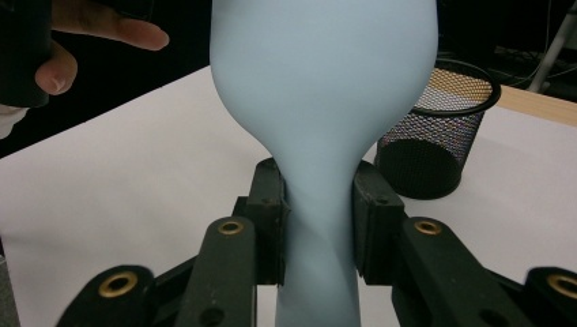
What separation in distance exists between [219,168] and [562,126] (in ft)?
1.256

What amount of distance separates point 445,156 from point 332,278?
0.634 ft

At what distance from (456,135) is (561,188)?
134mm

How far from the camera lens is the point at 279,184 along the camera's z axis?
0.086 metres

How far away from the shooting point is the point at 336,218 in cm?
8.8

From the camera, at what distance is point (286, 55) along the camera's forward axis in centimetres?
7.9

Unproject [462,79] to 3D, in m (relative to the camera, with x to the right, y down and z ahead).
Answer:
(0.148, -0.071, 0.250)

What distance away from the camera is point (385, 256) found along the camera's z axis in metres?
0.079

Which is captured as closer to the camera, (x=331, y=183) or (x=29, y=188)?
(x=331, y=183)

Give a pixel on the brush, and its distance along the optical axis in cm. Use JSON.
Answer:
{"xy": [324, 102], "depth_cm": 8.2}

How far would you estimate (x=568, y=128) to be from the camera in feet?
1.053

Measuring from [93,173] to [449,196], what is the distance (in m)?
0.389

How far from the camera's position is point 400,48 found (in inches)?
3.12

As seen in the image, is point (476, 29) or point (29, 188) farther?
point (476, 29)

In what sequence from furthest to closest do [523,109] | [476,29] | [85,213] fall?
[476,29] → [523,109] → [85,213]

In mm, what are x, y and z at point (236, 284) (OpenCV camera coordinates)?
(-9, 22, 53)

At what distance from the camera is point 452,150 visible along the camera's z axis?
23.4 centimetres

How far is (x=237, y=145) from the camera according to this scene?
36.2 cm
